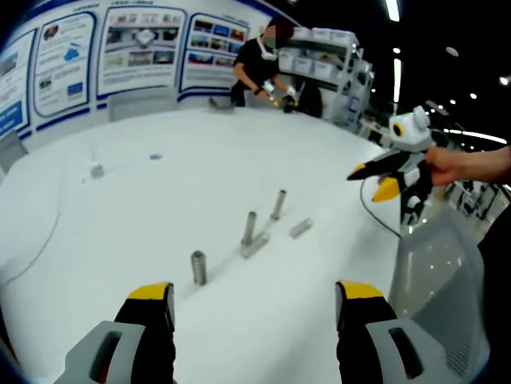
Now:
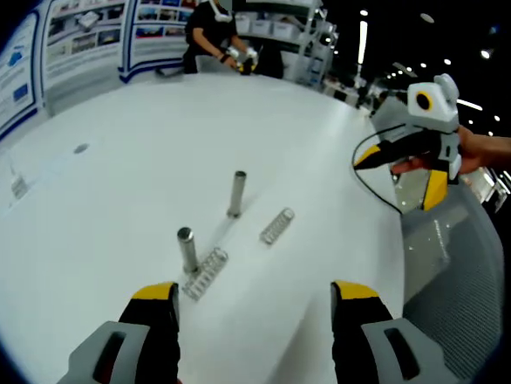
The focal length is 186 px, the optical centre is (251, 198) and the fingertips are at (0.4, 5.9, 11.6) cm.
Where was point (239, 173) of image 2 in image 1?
[281, 191]
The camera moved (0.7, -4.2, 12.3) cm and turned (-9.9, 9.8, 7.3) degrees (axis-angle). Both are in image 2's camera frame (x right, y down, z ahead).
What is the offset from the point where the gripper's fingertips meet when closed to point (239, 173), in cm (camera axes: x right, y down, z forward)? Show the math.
Same point in image 1: (281, 191)
Lens distortion: small
With the camera's turn undone = (281, 191) rotated by (9.9, -9.8, -7.3) degrees = (246, 157)
Shift in y = 157 - 173 = -16 px
Pixels from centre = 157 - 198 = -41 px
Depth = (focal length * move down - pixels from centre * move ahead) / shift = (186 * (-4.2) - (-41) * 12.3) / (-16) = (-781.2 - (-504.3)) / (-16) = -276.9 / (-16) = 17.3 cm
Right of the camera = (x - centre x) * depth / focal length = (239 - 251) * 17.3 / 186 = -1.1 cm
Down from the camera = (y - centre y) * depth / focal length = (173 - 198) * 17.3 / 186 = -2.3 cm
From the fingertips = (right, down, depth) - fingertips = (-1.1, -2.3, 17.3) - (0.4, 5.9, 11.6) = (-1.5, -8.2, 5.7) cm
Is that point where the fingertips would close? no
